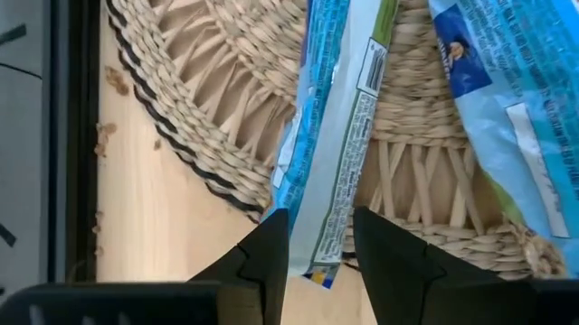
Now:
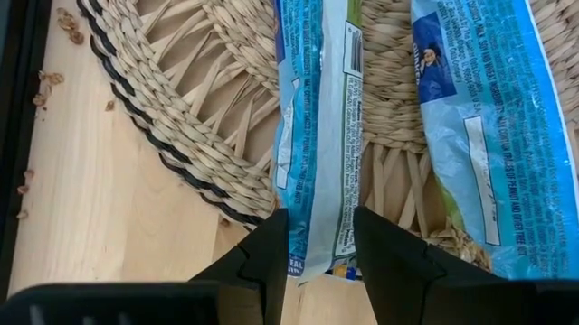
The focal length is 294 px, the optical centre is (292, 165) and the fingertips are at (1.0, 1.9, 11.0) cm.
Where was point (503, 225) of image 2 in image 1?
[570, 215]
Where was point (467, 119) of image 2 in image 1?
[508, 107]
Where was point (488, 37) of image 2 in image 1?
[519, 19]
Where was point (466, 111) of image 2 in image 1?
[506, 99]
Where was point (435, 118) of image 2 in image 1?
[473, 111]
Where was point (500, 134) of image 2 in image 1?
[550, 118]
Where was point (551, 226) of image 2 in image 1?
out of view
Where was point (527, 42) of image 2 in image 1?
[566, 17]
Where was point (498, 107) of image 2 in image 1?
[542, 91]
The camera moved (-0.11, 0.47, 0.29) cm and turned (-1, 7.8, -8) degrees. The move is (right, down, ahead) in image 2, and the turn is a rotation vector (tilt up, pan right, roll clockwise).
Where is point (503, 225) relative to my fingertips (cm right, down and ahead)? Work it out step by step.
Match in image 1: (570, 215)
Lens distortion: small, but the shift is too small to rely on once the turn is undone
Depth by eye ≈ 9.7 cm
Right of the camera = (x − centre x) × depth / focal length = (503 − 292) × 9.7 / 294 = 7.0 cm
Down from the camera = (y − centre y) × depth / focal length = (225 − 165) × 9.7 / 294 = 2.0 cm
Offset = (right, down, depth) − fingertips = (7.0, 2.0, 9.7) − (1.0, 1.9, 11.0) = (6.0, 0.1, -1.3) cm
Between the fingers? no
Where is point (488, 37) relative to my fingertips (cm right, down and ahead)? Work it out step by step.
Match in image 1: (519, 19)
Lens distortion: small
With the camera's turn undone = (519, 19) rotated by (1, -7.8, 8) degrees = (479, 54)
Shift in y = 54 − 37 = 17 px
Pixels from centre = 54 − 165 = -111 px
Depth = (focal length × move down − pixels from centre × move ahead) / shift = (294 × 0.47 − (-111) × 0.29) / 17 = (138.18 − (-32.19)) / 17 = 170.37 / 17 = 10.0 cm
Right of the camera = (x − centre x) × depth / focal length = (488 − 292) × 10.0 / 294 = 6.7 cm
Down from the camera = (y − centre y) × depth / focal length = (37 − 165) × 10.0 / 294 = -4.4 cm
Offset = (right, down, depth) − fingertips = (6.7, -4.4, 10.0) − (1.0, 1.9, 11.0) = (5.7, -6.3, -1.0) cm
Between the fingers? no
